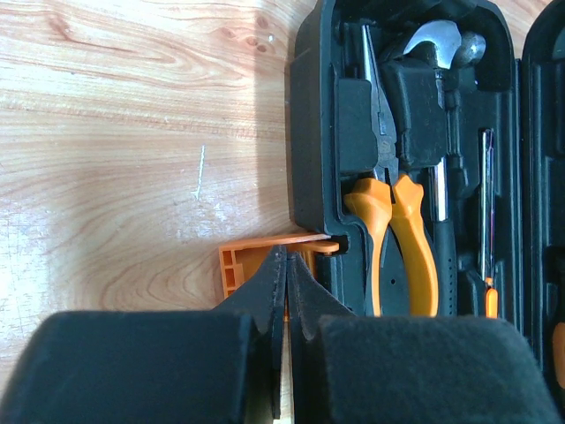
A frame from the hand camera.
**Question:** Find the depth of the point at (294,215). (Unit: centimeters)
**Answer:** 15.6 cm

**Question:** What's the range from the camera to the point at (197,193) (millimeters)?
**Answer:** 141 mm

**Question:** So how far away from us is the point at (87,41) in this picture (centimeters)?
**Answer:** 11.8 cm

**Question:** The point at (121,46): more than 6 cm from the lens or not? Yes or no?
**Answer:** yes

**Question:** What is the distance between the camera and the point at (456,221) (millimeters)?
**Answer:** 199 mm

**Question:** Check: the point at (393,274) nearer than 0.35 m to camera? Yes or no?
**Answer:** yes

